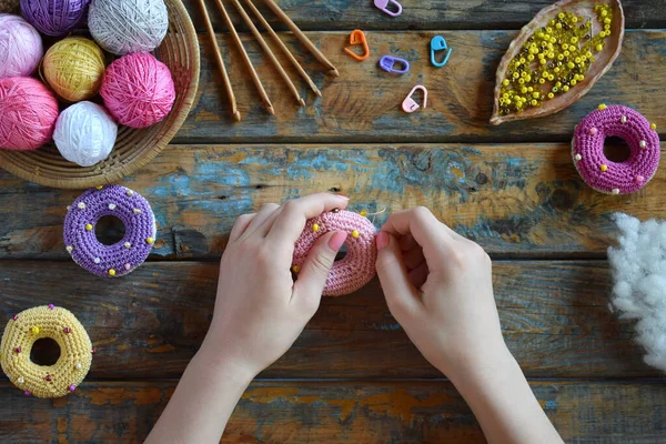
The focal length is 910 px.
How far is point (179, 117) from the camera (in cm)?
72.8
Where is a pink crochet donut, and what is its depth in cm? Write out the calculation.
Pixel: (611, 169)
Edge pixels: (589, 113), (642, 187)
Span in pixels = √((642 − 589)² + (187 − 113)²) = 91 px
Actual span ≈ 7.2 cm
Depth = focal length × actual span / span in pixels = 910 × 7.2 / 91 = 72.0 cm
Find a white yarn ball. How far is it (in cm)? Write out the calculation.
Pixel: (84, 133)
Edge pixels: (83, 165), (87, 102)
Span in pixels = √((87 − 83)² + (165 − 102)²) = 63 px
Actual span ≈ 4.8 cm
Depth = focal length × actual span / span in pixels = 910 × 4.8 / 63 = 69.3 cm
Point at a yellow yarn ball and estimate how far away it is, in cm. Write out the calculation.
Pixel: (74, 68)
Edge pixels: (71, 37), (77, 101)
Span in pixels = √((77 − 71)² + (101 − 37)²) = 64 px
Actual span ≈ 5.0 cm
Depth = focal length × actual span / span in pixels = 910 × 5.0 / 64 = 71.1 cm
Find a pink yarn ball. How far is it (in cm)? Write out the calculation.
Pixel: (138, 90)
Edge pixels: (115, 60), (161, 120)
Span in pixels = √((161 − 115)² + (120 − 60)²) = 76 px
Actual span ≈ 5.8 cm
Depth = focal length × actual span / span in pixels = 910 × 5.8 / 76 = 69.4 cm
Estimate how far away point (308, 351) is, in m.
0.728
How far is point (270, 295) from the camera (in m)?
0.666
